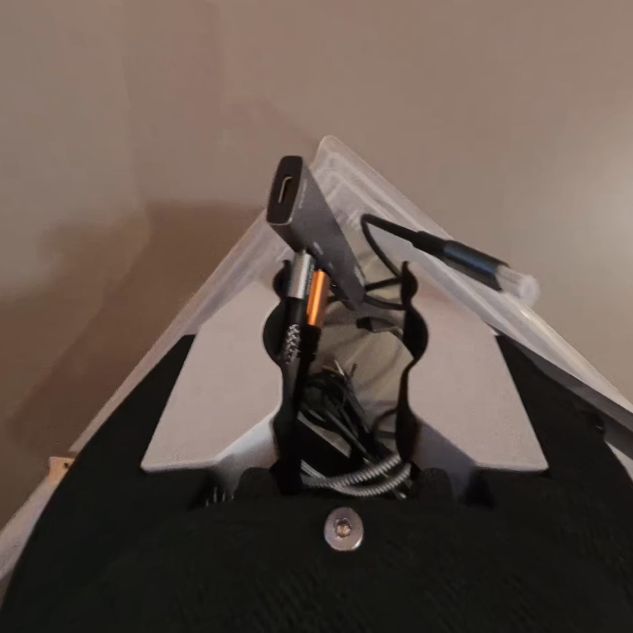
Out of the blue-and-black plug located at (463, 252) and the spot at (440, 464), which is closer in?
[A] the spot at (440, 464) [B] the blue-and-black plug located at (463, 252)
[A] the spot at (440, 464)
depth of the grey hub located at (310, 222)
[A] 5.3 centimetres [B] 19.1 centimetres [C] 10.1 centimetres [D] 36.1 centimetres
[C] 10.1 centimetres
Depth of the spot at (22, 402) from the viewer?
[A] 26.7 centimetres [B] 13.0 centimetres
[A] 26.7 centimetres
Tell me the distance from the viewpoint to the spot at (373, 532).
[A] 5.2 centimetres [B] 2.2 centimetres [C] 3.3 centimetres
[A] 5.2 centimetres
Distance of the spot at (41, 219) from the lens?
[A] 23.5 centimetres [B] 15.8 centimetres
[A] 23.5 centimetres
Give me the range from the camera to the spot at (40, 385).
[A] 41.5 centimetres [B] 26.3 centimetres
[B] 26.3 centimetres
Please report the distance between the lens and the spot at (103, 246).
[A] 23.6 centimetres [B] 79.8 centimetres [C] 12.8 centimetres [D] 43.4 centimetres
[A] 23.6 centimetres
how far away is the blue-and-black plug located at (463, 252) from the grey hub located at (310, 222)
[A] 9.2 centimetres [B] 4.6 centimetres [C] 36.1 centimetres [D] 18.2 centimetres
[B] 4.6 centimetres
